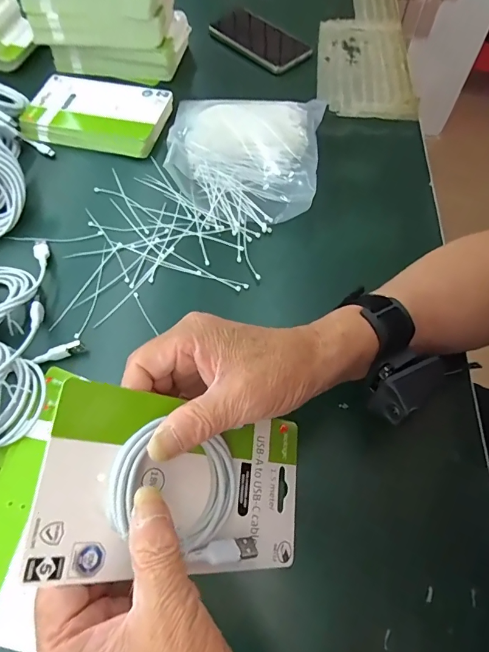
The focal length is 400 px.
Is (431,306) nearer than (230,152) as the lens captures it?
Yes

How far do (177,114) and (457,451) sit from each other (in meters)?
0.508

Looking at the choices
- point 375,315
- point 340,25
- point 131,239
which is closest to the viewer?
point 375,315

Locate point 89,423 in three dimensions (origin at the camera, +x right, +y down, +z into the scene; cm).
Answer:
(-8.6, 5.3, 22.1)

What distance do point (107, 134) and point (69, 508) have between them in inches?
17.40

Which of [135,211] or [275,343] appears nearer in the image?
[275,343]

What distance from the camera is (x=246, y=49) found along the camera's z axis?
0.552 m

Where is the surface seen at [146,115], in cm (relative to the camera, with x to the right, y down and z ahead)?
(-12.2, -26.3, 50.2)

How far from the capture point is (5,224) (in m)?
0.437

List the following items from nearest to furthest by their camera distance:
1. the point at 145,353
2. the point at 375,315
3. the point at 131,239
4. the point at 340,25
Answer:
the point at 145,353 < the point at 375,315 < the point at 131,239 < the point at 340,25

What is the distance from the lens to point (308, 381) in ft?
0.834

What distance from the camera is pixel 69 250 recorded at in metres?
0.439

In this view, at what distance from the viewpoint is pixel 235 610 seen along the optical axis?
0.323 meters

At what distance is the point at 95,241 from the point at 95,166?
0.118 m

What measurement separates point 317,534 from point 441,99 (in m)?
1.565

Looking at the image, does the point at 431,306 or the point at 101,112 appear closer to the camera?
the point at 431,306

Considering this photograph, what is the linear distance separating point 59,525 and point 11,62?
0.614 m

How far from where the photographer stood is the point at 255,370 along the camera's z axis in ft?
0.789

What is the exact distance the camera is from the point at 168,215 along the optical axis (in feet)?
1.483

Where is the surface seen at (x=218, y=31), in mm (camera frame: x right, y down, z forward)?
(-39, -429, 585)

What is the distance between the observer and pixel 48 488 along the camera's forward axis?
0.204 m

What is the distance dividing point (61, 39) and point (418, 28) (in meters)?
1.049

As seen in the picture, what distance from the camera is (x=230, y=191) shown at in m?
0.461
